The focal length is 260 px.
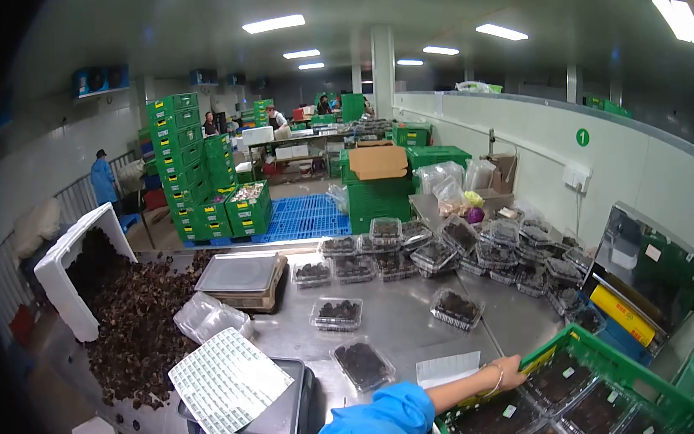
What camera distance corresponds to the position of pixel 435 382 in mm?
586

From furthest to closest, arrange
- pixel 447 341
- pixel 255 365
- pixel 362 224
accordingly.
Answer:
pixel 362 224
pixel 447 341
pixel 255 365

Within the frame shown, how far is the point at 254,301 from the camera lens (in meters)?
0.888

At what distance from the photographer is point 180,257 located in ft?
4.192

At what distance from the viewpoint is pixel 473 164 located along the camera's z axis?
71.24 inches

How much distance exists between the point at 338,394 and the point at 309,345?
0.213 metres

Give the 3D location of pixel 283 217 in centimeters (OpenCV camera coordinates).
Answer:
(-84.8, 1.0, 335.5)

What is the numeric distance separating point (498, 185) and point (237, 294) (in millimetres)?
1859

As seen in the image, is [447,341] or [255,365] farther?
[447,341]

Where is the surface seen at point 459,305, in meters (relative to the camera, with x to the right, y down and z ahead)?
(0.385, 0.310, 0.787)

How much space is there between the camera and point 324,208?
354.7 centimetres

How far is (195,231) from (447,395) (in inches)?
127.45

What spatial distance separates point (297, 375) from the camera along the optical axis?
0.534 meters

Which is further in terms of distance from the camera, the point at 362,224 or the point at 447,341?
the point at 362,224

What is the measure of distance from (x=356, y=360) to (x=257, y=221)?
2489mm

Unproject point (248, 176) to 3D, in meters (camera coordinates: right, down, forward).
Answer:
(-2.253, -0.906, 5.464)

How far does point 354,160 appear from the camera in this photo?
2340 millimetres

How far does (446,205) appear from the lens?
1.460 metres

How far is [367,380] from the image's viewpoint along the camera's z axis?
1.953 feet

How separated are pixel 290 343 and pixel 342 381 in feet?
0.766

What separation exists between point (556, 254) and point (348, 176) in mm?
1901

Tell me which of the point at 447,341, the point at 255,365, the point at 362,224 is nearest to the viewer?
the point at 255,365
